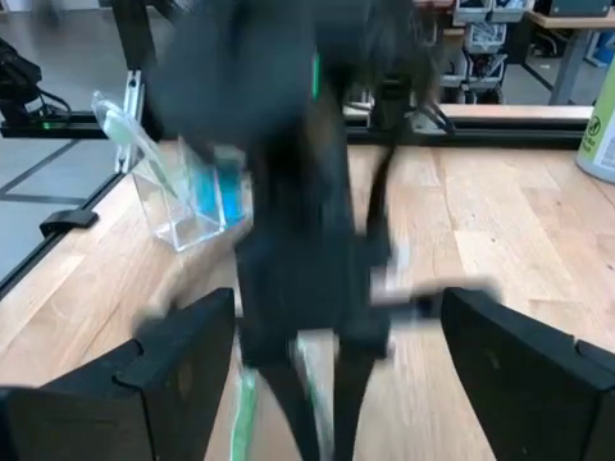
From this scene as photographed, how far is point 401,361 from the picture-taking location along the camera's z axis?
0.991 feet

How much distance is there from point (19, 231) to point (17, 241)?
0.284 feet

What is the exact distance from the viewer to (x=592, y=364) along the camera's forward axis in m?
0.07

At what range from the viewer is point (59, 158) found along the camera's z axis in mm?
2522

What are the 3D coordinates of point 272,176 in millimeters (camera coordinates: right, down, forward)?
(-13, -21, 158)

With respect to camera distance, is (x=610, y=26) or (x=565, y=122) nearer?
(x=565, y=122)

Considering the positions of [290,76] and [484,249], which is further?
[484,249]

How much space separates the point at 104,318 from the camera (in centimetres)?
34.4

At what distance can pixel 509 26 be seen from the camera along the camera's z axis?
1895mm

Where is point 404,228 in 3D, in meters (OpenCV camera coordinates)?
(0.102, -0.002, 0.441)

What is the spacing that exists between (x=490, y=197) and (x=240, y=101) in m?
0.42

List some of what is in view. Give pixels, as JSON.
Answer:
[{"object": "clear holder", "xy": [183, 204]}]

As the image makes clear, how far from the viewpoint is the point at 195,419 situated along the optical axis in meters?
0.08

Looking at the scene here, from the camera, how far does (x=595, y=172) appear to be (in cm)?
51.4

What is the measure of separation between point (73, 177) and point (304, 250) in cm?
255.6

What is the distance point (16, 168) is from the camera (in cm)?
243.2

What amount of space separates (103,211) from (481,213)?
0.44 metres

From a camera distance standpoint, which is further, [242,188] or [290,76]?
[242,188]
